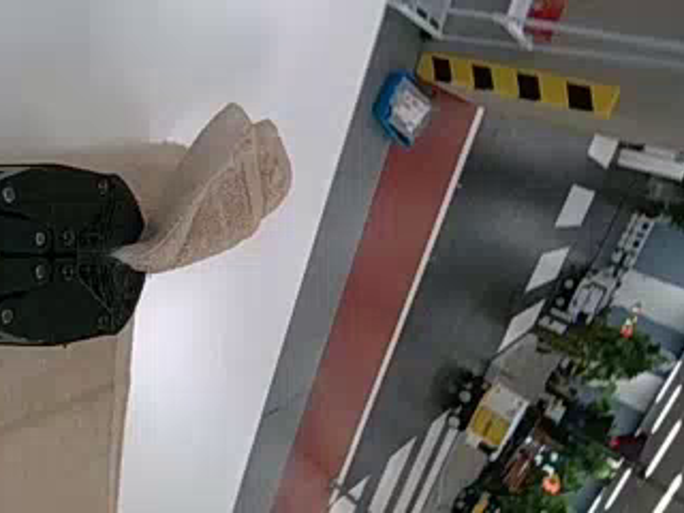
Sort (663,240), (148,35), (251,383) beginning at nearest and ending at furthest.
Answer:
(148,35)
(251,383)
(663,240)

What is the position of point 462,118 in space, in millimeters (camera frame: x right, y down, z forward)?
(709, -818, 2802)

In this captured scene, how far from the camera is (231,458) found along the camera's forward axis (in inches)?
24.52

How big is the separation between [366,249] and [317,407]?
107.6 cm

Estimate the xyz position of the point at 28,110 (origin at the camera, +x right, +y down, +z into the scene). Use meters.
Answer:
(-0.194, -0.091, 0.270)

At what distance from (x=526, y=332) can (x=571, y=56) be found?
6.650 m

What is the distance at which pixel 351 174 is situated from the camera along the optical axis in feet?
7.077

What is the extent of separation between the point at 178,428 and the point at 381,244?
2204 mm

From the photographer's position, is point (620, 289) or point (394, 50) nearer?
point (394, 50)

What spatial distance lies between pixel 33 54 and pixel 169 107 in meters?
0.101

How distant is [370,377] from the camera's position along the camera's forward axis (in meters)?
3.342

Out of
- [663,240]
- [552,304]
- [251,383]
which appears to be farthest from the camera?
[663,240]

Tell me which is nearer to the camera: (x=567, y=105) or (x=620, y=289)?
(x=567, y=105)

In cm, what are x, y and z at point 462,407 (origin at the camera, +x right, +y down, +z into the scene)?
(143.7, 181.3, 569.1)

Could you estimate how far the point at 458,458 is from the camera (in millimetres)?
7253

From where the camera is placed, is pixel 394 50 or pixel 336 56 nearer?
pixel 336 56

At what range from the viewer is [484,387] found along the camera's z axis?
18.476 ft

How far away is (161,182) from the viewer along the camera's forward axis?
35.6 cm

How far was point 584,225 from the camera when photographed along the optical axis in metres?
7.848

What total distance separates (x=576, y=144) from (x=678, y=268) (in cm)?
983.1

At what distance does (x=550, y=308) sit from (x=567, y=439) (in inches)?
214.52

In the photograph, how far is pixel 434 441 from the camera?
5666 mm

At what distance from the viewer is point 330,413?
121.05 inches
